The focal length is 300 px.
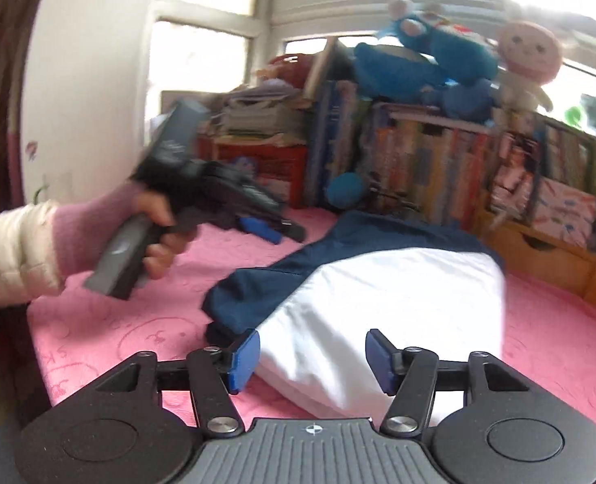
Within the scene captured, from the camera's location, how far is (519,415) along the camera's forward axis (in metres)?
0.05

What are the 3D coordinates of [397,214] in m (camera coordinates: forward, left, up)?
(0.572, -0.193, 0.055)

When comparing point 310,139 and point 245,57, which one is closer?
point 310,139

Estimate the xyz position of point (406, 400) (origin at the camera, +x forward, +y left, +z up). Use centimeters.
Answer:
(6.2, -2.5, -3.7)

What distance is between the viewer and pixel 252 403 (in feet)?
0.61

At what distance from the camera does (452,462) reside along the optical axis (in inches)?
1.52

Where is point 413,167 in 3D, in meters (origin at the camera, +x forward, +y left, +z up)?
(0.564, -0.227, 0.152)

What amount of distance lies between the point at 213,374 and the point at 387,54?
62.2 centimetres

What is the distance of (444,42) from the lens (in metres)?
0.44

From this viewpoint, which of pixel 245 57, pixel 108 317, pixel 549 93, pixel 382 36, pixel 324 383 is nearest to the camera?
pixel 324 383

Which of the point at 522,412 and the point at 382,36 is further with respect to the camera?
the point at 382,36

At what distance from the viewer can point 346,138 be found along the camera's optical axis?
0.59 metres

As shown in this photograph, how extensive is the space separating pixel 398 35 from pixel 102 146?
71.3 centimetres

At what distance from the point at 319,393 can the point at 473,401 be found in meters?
0.12

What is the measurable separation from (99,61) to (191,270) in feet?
1.95

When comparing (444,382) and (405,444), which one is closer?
(405,444)

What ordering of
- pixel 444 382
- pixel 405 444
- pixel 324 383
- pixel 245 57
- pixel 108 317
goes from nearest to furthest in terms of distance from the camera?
pixel 405 444, pixel 444 382, pixel 324 383, pixel 108 317, pixel 245 57

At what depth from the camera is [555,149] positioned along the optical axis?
1.301ft

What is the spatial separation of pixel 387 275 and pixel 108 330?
26.0 centimetres

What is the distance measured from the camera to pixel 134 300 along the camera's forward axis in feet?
0.93

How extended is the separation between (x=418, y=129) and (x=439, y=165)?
8.2 centimetres

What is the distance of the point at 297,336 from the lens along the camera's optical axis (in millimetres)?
197

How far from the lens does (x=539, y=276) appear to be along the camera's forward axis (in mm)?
403
